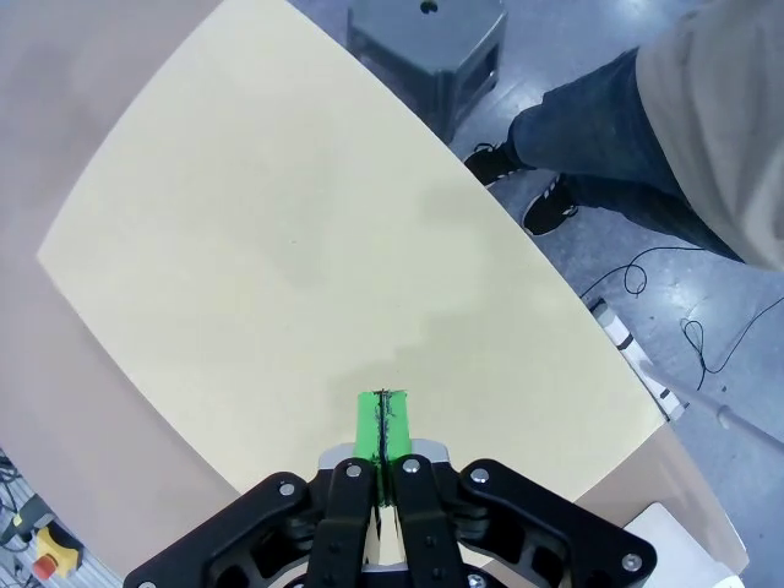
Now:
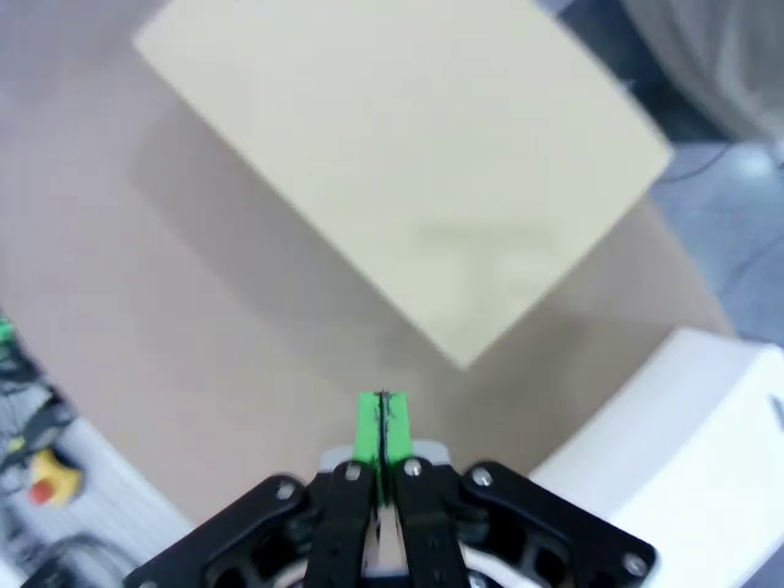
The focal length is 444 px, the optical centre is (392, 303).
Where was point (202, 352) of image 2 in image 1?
[172, 511]
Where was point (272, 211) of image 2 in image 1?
hidden
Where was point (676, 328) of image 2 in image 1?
[651, 504]
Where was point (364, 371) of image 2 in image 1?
hidden
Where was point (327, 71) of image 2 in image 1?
[237, 345]
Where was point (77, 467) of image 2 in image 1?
[73, 547]
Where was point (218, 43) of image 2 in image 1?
[116, 286]
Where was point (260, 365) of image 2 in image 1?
hidden
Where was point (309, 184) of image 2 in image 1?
[233, 466]
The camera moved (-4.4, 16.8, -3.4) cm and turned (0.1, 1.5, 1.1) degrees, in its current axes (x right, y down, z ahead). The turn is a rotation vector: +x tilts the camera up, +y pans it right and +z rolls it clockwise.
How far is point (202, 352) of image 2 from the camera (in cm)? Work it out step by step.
Match in image 1: (172, 511)
Lens distortion: too large to triangulate
Depth ≈ 40.3 cm
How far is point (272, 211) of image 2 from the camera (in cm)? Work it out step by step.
Match in image 1: hidden, so can't triangulate
Depth ≈ 38.2 cm
